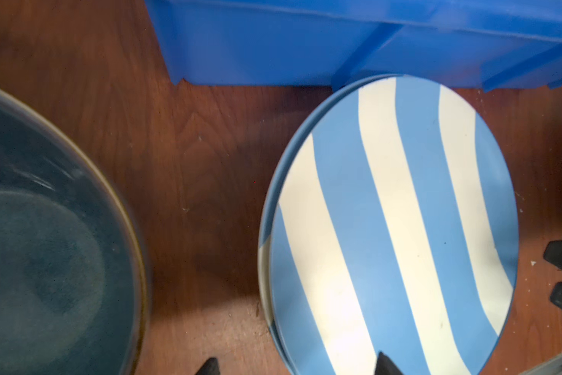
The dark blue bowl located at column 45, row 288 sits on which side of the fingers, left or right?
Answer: Left.
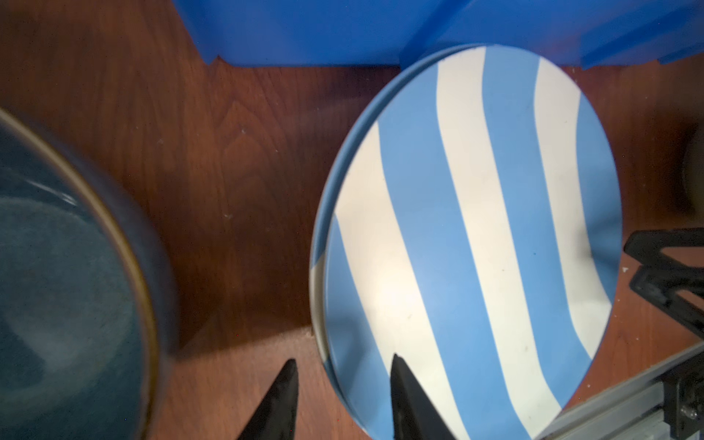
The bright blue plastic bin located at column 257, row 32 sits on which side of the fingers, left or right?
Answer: Left.
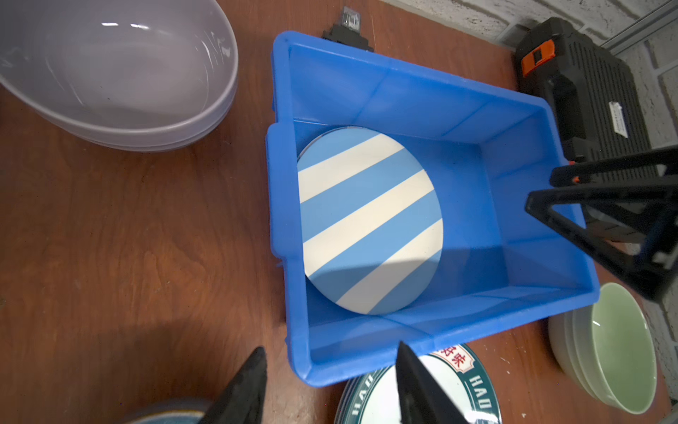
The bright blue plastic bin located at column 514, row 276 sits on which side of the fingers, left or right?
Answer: Right.
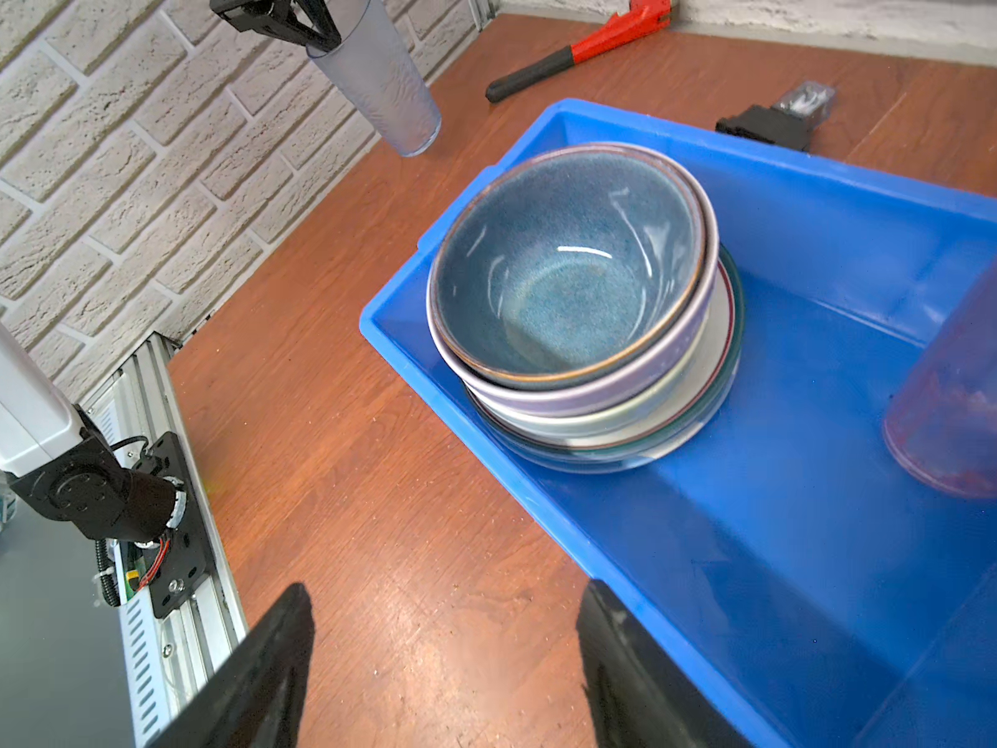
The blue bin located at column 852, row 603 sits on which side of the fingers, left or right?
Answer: Right.
